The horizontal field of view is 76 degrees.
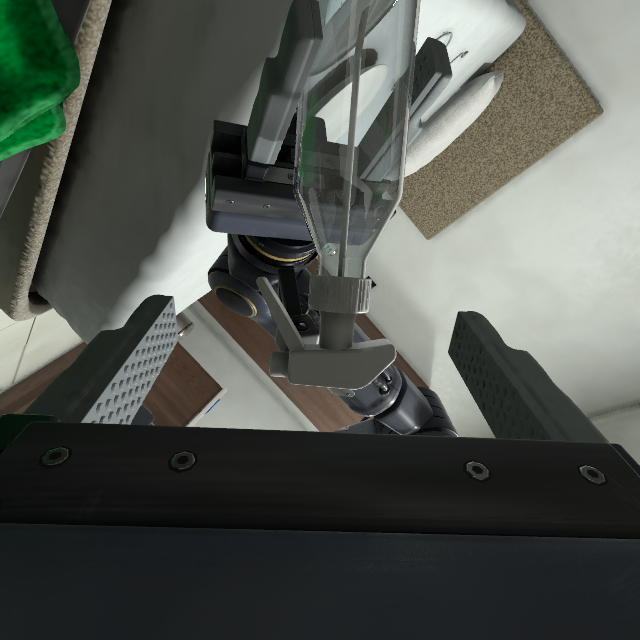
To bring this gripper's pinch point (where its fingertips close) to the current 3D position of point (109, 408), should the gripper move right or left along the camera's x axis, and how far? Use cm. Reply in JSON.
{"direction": "left", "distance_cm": 5.3}

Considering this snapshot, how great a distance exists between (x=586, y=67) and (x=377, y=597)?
2.45m

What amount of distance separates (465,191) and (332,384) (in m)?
2.35

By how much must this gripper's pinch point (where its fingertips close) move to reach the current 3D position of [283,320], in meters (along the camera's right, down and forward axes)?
(-0.016, -0.002, 0.025)

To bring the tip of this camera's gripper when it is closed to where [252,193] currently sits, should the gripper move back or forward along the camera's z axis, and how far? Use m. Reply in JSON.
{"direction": "forward", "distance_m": 0.057}

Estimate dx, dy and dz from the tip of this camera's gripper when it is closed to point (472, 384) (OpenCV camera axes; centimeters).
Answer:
(5.6, 2.1, -1.9)

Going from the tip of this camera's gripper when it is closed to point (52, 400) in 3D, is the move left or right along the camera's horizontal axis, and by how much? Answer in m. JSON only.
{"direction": "left", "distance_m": 0.063}

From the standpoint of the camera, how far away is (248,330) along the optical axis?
10.093 feet

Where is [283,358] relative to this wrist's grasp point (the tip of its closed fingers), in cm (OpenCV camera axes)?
(-1.6, 1.6, 3.0)

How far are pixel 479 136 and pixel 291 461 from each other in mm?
2406

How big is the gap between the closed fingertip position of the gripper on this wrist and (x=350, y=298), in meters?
0.03

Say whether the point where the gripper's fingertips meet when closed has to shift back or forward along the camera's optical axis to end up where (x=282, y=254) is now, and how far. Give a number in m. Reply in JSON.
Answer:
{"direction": "forward", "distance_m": 0.111}

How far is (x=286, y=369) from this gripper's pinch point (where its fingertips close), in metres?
0.04

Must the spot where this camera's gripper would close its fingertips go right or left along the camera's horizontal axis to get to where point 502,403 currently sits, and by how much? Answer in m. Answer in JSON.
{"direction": "right", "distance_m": 0.057}

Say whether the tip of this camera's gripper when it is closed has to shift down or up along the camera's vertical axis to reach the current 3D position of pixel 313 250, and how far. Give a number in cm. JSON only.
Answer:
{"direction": "up", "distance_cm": 5.1}

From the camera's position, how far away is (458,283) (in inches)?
103.49

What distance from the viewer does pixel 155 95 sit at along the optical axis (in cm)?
47.1

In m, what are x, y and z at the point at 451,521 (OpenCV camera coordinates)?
(0.020, 0.030, 0.061)

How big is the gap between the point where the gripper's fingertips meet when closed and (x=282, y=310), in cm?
3.0

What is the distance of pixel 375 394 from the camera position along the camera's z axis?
0.44 metres
